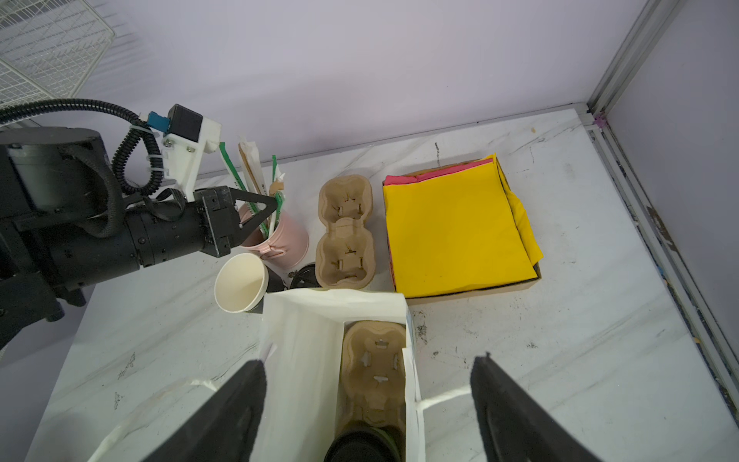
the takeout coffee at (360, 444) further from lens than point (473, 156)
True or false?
false
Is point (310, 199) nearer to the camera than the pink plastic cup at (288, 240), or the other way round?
the pink plastic cup at (288, 240)
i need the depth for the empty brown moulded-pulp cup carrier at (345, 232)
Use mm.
~464 mm
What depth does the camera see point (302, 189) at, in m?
~0.595 m
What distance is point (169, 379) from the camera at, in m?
~0.481 m
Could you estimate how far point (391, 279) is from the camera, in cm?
~46.3 cm
